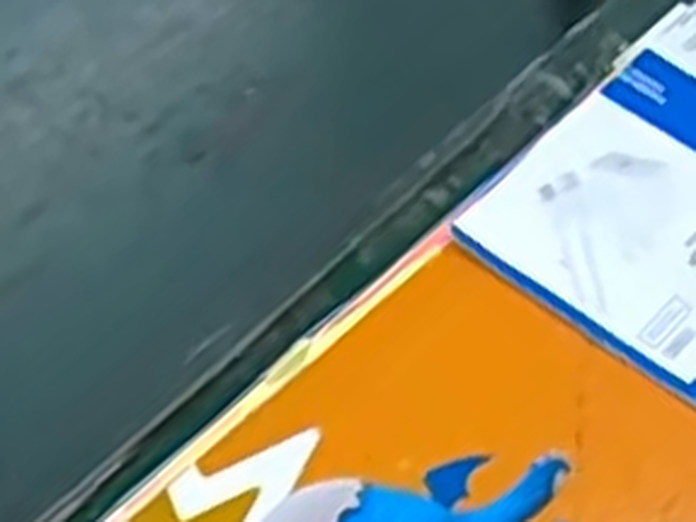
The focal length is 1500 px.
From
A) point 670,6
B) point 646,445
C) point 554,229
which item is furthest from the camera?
point 670,6

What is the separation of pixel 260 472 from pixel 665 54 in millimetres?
274

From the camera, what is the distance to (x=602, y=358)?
0.58 m

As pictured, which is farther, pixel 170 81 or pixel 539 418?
pixel 170 81

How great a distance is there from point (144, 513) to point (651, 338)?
0.20 meters

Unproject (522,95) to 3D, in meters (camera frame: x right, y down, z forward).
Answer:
(0.079, -0.075, 0.678)

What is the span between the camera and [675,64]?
26.44 inches

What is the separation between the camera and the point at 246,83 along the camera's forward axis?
69.5 centimetres

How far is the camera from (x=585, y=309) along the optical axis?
594mm

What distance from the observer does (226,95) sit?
69.0 cm

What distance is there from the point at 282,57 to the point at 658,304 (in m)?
0.23

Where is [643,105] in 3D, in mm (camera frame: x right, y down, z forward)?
(131, -69, 657)

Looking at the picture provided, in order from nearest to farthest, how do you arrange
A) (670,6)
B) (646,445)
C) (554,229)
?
(646,445)
(554,229)
(670,6)

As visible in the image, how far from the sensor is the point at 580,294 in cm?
59.9

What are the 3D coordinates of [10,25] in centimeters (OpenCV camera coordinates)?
(-16.0, -11.2, 73.3)

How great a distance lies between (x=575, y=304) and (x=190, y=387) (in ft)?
0.51

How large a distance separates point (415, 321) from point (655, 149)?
0.439ft

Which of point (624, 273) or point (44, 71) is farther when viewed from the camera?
point (44, 71)

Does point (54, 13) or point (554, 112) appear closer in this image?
point (554, 112)

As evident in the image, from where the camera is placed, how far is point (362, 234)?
0.62 metres

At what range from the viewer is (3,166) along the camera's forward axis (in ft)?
2.21

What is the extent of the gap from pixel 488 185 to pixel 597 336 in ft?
0.29

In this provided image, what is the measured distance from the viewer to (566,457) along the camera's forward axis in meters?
0.55
